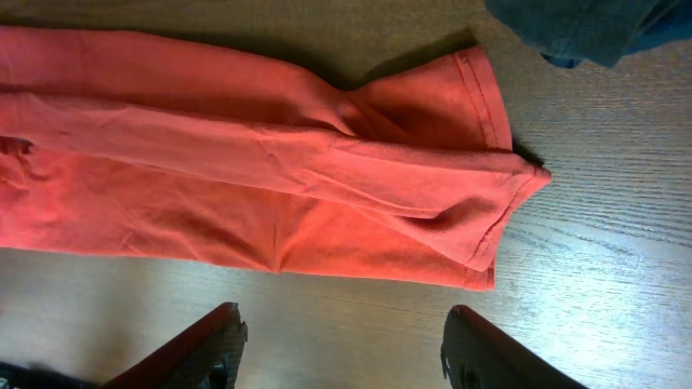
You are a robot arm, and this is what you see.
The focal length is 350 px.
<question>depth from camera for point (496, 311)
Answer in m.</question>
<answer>Maybe 0.268 m.</answer>
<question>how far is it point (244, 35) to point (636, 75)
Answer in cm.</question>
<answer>Roughly 23.2 cm in a straight line.</answer>
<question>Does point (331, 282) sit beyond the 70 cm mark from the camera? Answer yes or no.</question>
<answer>no</answer>
